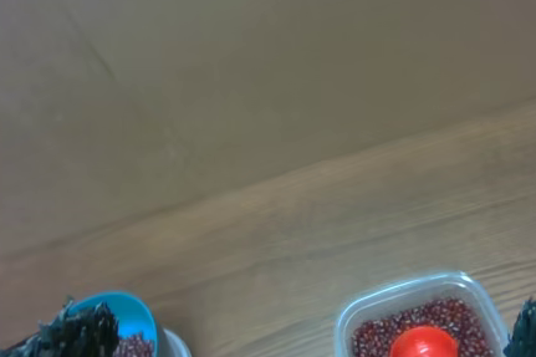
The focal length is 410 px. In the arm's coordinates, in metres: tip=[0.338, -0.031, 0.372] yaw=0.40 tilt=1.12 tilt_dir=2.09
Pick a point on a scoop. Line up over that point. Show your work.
Scoop: at (424, 351)
Spot straight below the gripper: below the picture
Offset right in the picture ≈ 0.031 m
Offset up in the picture ≈ 0.093 m
Picture right, in the arm's axes = (cos(yaw), sin(yaw)) = (cos(0.40), sin(0.40)) = (0.921, 0.389)
Picture up, in the arm's axes = (-sin(yaw), cos(yaw)) = (-0.389, 0.921)
Move = offset right × picture right + offset up × picture up = 0.031 × (0.921, 0.389) + 0.093 × (-0.389, 0.921) = (-0.008, 0.098) m
New position = tip + move = (0.338, -0.031) + (-0.008, 0.098) = (0.330, 0.067) m
Distance to move = √((-0.008)² + 0.098²) = 0.098 m
Lined up before moving (within 0.02 m)? 0.098 ≥ 0.02, so no
